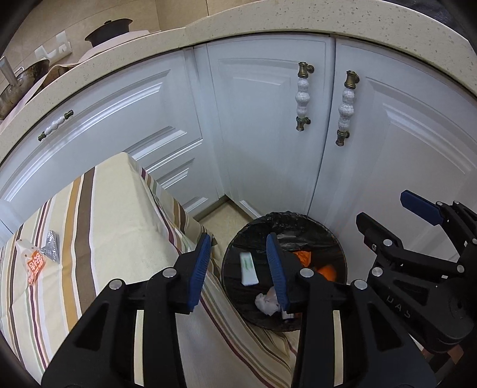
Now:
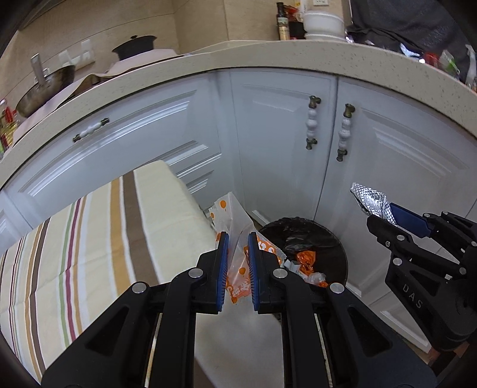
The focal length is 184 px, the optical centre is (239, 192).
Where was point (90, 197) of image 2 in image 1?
[54, 200]
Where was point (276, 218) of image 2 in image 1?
[264, 212]
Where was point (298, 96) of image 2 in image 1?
[286, 65]
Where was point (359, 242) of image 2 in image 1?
[361, 242]
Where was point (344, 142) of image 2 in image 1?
[346, 121]
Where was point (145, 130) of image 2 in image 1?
[113, 119]
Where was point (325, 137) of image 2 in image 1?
[321, 115]
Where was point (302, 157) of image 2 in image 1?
[293, 141]
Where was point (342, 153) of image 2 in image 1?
[343, 135]
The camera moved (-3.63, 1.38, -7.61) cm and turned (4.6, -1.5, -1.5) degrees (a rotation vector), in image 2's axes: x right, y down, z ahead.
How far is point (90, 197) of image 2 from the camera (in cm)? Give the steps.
In image 1: (54, 200)
Lens distortion: too large to triangulate
Estimated depth ≈ 31.3 cm
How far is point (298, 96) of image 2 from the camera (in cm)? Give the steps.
In image 1: (286, 65)
Lens distortion: too large to triangulate
Estimated depth ≈ 34.2 cm
